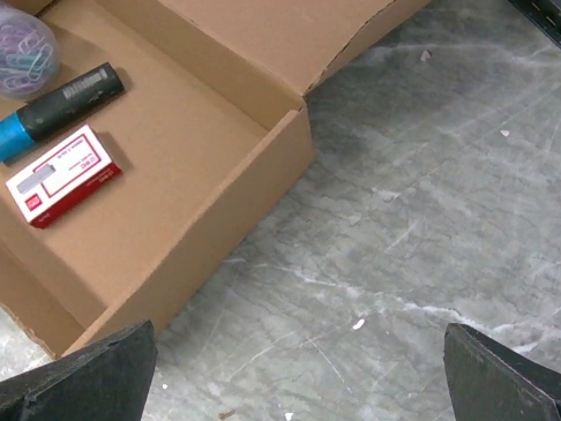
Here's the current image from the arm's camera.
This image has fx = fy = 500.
The small red-and-white box at (76, 167) lands on which side, left or right, if the image is flipped side-to-side?

right

Is the horizontal gap from the small red-and-white box at (76, 167) to the right edge bigger than half the image width?

yes

